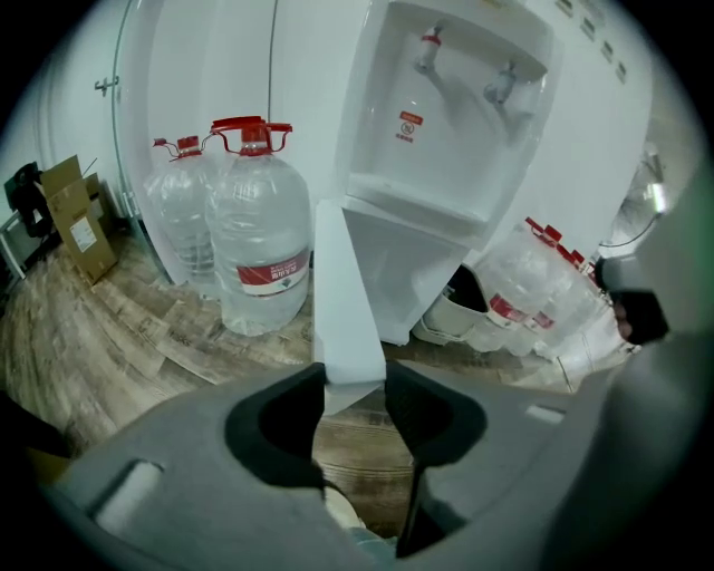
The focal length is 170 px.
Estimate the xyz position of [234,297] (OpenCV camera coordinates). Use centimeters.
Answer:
(-33.3, 4.0, 40.4)

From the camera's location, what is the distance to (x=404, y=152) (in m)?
0.22

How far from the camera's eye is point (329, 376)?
0.310 ft

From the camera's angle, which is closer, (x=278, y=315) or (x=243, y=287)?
(x=243, y=287)

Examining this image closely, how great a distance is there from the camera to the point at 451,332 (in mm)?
500

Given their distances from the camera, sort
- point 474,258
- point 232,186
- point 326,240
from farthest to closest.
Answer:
point 474,258 > point 232,186 > point 326,240

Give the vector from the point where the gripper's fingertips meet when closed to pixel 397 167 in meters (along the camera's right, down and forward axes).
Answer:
(0.059, -0.240, 0.128)

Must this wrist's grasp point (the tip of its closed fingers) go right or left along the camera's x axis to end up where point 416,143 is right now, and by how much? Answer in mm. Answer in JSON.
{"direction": "right", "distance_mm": 86}

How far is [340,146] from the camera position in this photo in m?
0.21

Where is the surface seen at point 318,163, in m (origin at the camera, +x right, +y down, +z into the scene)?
(-0.114, -0.361, 0.440)

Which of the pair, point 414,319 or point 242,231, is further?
point 414,319

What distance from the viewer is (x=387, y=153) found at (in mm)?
225

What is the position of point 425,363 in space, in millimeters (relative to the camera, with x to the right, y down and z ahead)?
(235, 273, 515)

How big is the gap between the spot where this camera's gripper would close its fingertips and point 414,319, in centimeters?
42.0

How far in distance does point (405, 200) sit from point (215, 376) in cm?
61.2

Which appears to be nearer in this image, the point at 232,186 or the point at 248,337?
the point at 232,186

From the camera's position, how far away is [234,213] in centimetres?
25.8

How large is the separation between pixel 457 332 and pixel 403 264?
32.0 centimetres

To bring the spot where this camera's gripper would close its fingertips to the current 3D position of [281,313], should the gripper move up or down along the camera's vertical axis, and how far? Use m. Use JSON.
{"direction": "down", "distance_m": 0.040}

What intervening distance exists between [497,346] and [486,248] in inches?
15.57

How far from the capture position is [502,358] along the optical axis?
0.56m

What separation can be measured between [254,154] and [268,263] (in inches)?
8.98

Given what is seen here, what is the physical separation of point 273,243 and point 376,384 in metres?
0.33

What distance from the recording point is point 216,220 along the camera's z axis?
0.855 feet

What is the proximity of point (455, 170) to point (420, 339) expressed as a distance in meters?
0.53

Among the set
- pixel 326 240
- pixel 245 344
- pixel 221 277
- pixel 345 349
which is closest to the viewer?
pixel 345 349

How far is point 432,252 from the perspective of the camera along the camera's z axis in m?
0.35
